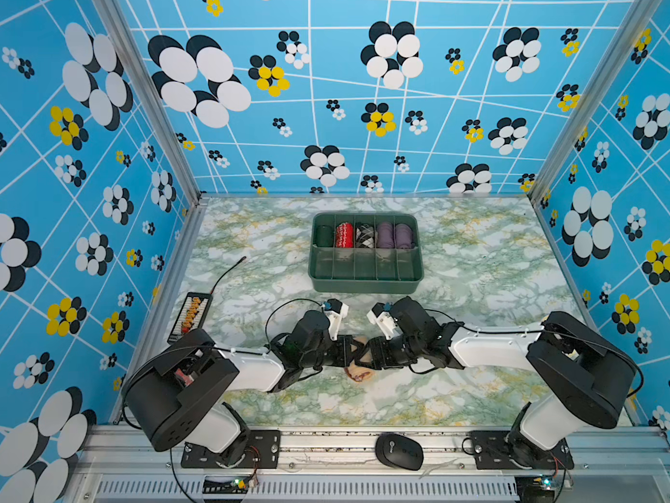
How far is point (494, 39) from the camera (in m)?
0.872
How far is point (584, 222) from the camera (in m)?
1.021
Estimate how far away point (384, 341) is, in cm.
78.7
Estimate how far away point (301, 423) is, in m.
0.788
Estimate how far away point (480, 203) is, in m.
1.205
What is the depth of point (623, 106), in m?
0.881
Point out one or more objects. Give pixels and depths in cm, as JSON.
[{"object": "black computer mouse", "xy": [393, 450], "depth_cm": 72.7}, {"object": "aluminium front rail", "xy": [117, 464], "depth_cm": 73.8}, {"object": "black white argyle rolled sock", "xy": [364, 232], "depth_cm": 104.4}, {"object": "red rolled sock", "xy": [345, 231], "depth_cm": 104.9}, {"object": "dark green rolled sock", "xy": [325, 234], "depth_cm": 105.0}, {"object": "dark purple rolled sock", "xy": [403, 231], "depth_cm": 104.6}]
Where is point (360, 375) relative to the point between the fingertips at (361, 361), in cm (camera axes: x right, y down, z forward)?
-0.4, 2.2, -2.7
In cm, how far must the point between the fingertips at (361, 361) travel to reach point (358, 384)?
5.0
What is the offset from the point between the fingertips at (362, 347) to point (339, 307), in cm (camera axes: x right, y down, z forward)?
-5.6, -10.5, -3.3
